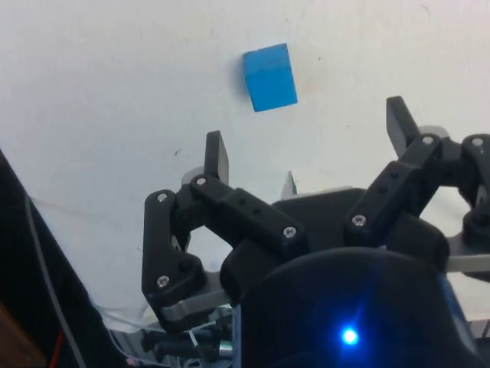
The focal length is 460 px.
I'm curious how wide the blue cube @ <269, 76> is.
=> Roughly 49 mm.
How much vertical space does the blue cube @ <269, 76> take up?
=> It stands 51 mm high.
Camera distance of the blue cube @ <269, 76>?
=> Approximately 493 mm.
